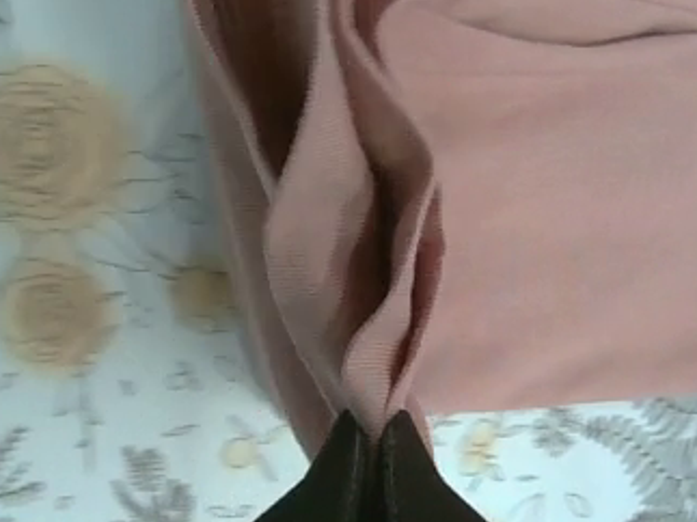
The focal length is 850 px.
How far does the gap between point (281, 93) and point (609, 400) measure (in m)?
0.172

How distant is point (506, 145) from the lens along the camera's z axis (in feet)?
0.785

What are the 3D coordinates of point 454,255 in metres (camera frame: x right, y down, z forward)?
(0.031, -0.001, 0.246)

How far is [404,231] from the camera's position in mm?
144

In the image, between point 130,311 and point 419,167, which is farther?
point 130,311

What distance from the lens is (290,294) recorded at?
0.453 feet

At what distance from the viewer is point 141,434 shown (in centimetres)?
23.1

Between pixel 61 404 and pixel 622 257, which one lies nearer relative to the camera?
pixel 61 404

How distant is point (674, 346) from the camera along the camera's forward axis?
0.276m

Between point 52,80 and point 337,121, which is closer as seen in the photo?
point 337,121

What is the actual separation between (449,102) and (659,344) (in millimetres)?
111

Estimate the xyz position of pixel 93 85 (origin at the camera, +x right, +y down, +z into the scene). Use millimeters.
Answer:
(-62, -42, 211)

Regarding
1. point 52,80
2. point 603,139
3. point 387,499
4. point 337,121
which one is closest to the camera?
point 387,499

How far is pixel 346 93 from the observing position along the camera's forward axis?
139mm

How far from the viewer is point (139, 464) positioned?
0.762ft

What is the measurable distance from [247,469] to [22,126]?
0.110 metres

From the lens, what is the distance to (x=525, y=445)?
10.66 inches

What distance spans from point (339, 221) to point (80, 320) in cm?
10.7

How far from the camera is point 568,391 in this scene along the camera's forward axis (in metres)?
0.269

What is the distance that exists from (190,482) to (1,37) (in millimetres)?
125

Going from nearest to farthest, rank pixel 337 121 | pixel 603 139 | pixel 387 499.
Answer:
pixel 387 499 → pixel 337 121 → pixel 603 139

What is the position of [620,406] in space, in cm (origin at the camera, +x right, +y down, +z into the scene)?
(9.2, 4.9, 28.0)

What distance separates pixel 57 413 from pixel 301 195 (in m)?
0.122
